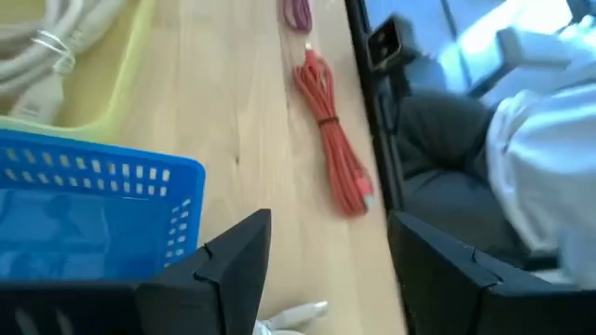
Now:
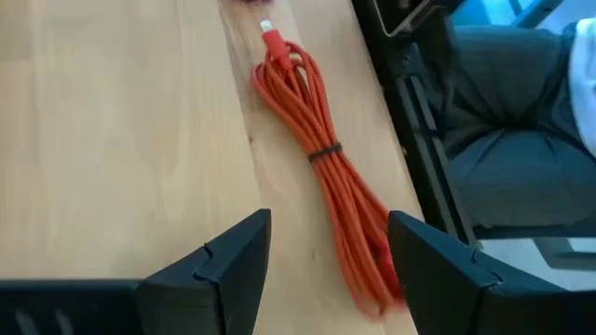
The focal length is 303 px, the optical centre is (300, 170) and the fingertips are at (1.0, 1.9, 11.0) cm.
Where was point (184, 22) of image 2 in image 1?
[259, 33]
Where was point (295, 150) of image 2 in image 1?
[312, 119]
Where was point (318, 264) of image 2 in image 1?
[318, 184]
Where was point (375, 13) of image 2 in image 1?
[366, 54]
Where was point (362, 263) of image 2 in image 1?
[342, 181]
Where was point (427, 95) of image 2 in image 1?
[389, 107]
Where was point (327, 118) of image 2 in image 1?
[333, 103]
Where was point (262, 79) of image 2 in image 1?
[299, 74]
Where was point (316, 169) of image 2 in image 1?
[322, 130]
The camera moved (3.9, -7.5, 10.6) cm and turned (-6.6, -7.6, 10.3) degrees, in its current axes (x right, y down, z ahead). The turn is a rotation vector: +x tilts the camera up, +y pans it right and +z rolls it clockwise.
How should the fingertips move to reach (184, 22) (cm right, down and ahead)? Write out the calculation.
In image 1: (259, 33)
Lens distortion: small
Corrected for the turn = (259, 33) rotated by (6.6, 7.6, -10.3) degrees = (270, -2)
Shift in x = 270 - 184 = 86 px
Pixels from centre = 270 - 300 = -30 px
Depth = (focal length · move right - pixels from centre · move ahead) / shift = (303 · 3.9 - (-30) · 10.6) / 86 = (1181.7 - (-318)) / 86 = 1499.7 / 86 = 17.4 cm
Right of the camera = (x - centre x) · depth / focal length = (184 - 300) · 17.4 / 303 = -6.7 cm
Down from the camera = (y - centre y) · depth / focal length = (22 - 170) · 17.4 / 303 = -8.5 cm
Offset = (right, down, depth) - fingertips = (-6.7, -8.5, 17.4) - (1.0, 1.9, 11.0) = (-7.7, -10.4, 6.4) cm
If I closed now, would that point be between the fingertips? no
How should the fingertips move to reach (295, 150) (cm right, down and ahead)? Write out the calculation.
In image 1: (312, 119)
Lens distortion: small
Corrected for the turn = (312, 119) rotated by (6.6, 7.6, -10.3) degrees = (340, 76)
Shift in y = 76 - 150 = -74 px
Pixels from centre = 76 - 170 = -94 px
Depth = (focal length · move down - pixels from centre · move ahead) / shift = (303 · (-7.5) - (-94) · 10.6) / (-74) = (-2272.5 - (-996.4)) / (-74) = -1276.1 / (-74) = 17.2 cm
Right of the camera = (x - centre x) · depth / focal length = (295 - 300) · 17.2 / 303 = -0.3 cm
Down from the camera = (y - centre y) · depth / focal length = (150 - 170) · 17.2 / 303 = -1.1 cm
Offset = (right, down, depth) - fingertips = (-0.3, -1.1, 17.2) - (1.0, 1.9, 11.0) = (-1.3, -3.0, 6.2) cm
If I closed now, would that point be between the fingertips? no
